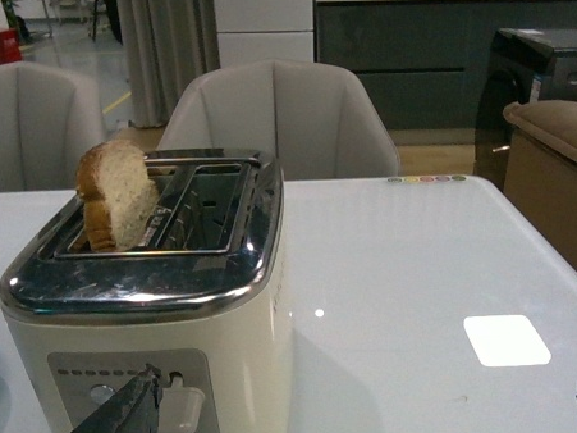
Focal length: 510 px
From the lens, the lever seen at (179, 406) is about 25.2 cm away.
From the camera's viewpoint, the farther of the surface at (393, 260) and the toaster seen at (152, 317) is the surface at (393, 260).
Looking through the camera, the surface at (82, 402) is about 27.5 cm away.
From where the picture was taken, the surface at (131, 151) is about 38.8 cm away.
